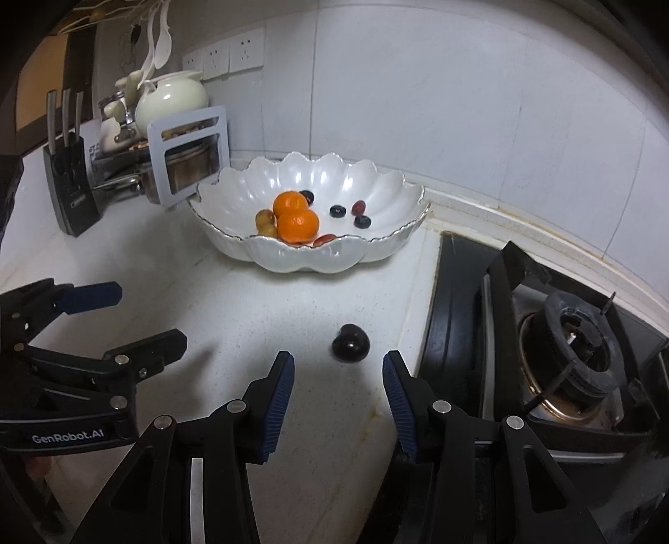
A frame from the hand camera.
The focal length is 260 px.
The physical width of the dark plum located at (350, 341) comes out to 26mm.
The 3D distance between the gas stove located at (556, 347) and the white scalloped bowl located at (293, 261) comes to 228mm.
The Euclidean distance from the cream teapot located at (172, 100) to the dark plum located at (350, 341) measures 500mm.
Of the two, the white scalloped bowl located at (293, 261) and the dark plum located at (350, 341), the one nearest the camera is the dark plum.
